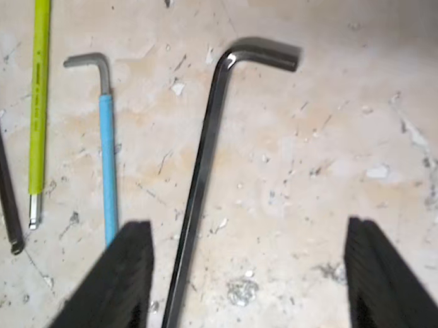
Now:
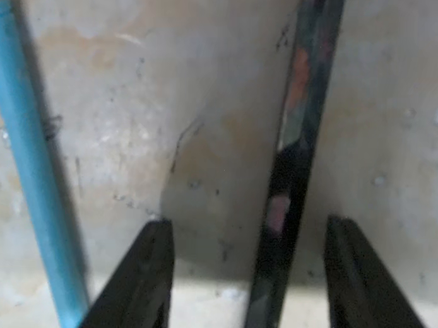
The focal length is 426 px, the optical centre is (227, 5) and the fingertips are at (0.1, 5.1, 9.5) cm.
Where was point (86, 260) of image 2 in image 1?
[119, 214]
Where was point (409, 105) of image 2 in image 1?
[251, 151]
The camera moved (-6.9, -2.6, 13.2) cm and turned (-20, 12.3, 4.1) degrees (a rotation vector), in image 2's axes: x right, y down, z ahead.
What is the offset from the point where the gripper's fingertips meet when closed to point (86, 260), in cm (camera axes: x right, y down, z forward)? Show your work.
In image 1: (119, 214)
Lens distortion: small
Without the rotation = (119, 214) rotated by (20, -12.3, -4.1) degrees = (41, 69)
Disparity in y = 69 − 260 = -191 px
Pixels from centre = 69 − 5 = 64 px
Depth = (focal length × move down − pixels from centre × move ahead) ÷ disparity = (426 × (-2.6) − 64 × 13.2) ÷ (-191) = (-1107.6 − 844.8) ÷ (-191) = -1952.4 ÷ (-191) = 10.2 cm
Right of the camera ≈ -3.4 cm
Down from the camera ≈ 5.7 cm
Offset = (right, down, depth) − fingertips = (-3.4, 5.7, 10.2) − (0.1, 5.1, 9.5) = (-3.5, 0.6, 0.7) cm
Is that point where the fingertips would close? maybe
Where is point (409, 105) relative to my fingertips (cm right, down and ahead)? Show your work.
In image 1: (251, 151)
Lens distortion: small
Without the rotation = (251, 151) rotated by (20, -12.3, -4.1) degrees = (164, -2)
Disparity in x = 164 − 409 = -245 px
Pixels from centre = 164 − 227 = -63 px
Depth = (focal length × move right − pixels from centre × move ahead) ÷ disparity = (426 × (-6.9) − (-63) × 13.2) ÷ (-245) = (-2939.4 − (-831.6)) ÷ (-245) = -2107.8 ÷ (-245) = 8.6 cm
Right of the camera = (x − centre x) × depth ÷ focal length = (409 − 227) × 8.6 ÷ 426 = 3.7 cm
Down from the camera = (y − centre y) × depth ÷ focal length = (105 − 5) × 8.6 ÷ 426 = 2.0 cm
Offset = (right, down, depth) − fingertips = (3.7, 2.0, 8.6) − (0.1, 5.1, 9.5) = (3.6, -3.1, -0.9) cm
Is that point where the fingertips would close? no
